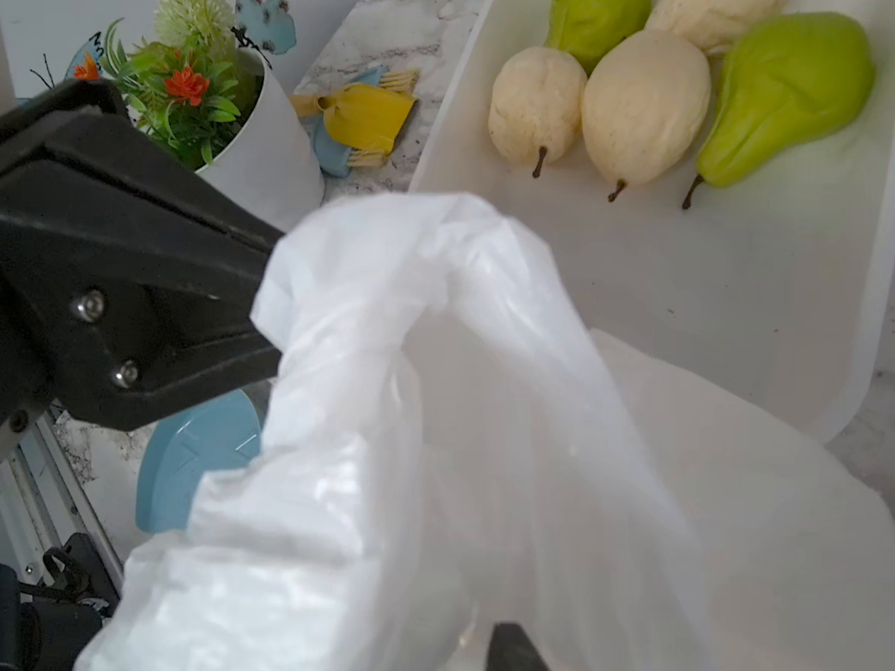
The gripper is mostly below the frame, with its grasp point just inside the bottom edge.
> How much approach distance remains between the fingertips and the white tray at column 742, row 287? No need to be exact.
about 223 mm
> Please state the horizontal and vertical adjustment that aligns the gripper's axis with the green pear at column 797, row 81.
right 214 mm; up 94 mm
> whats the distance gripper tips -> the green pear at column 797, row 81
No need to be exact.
about 338 mm
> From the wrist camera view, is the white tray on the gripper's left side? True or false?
false
